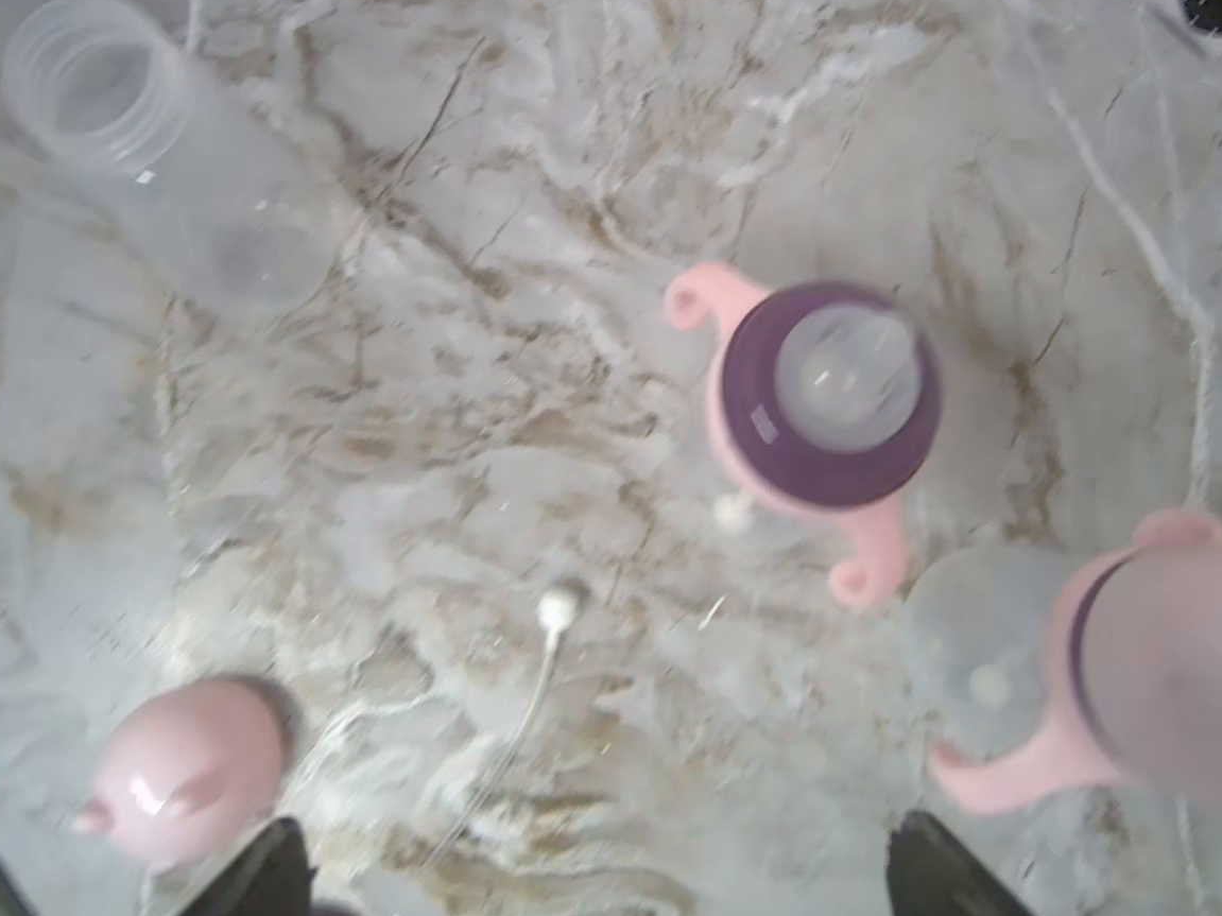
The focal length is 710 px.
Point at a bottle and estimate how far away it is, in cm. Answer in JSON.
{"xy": [114, 100], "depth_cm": 24.3}
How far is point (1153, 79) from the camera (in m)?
0.392
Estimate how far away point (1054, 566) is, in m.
0.347
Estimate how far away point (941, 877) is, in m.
0.083
